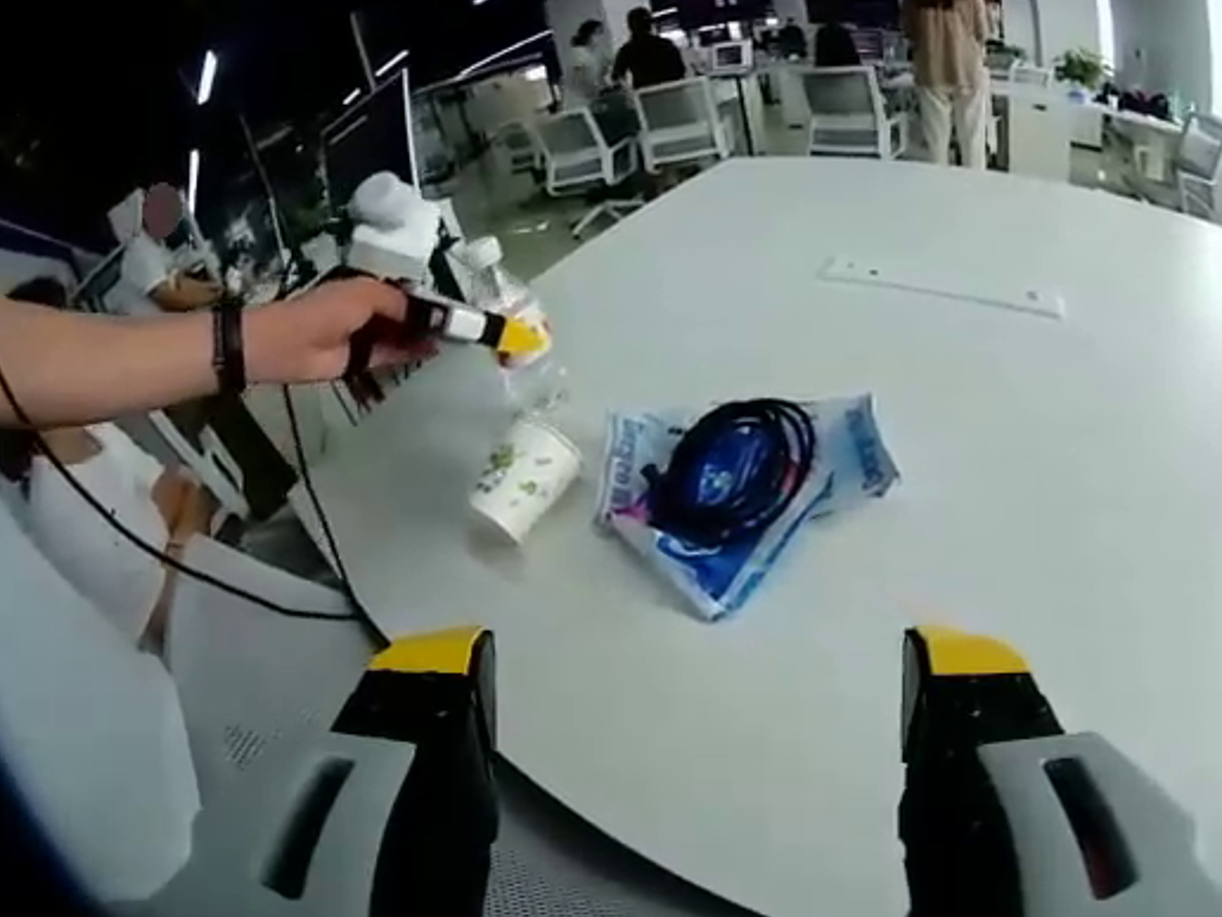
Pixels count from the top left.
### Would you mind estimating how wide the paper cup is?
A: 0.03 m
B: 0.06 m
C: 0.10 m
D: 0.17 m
B

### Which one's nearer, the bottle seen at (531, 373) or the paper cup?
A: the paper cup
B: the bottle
A

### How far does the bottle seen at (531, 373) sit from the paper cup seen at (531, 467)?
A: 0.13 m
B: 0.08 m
A

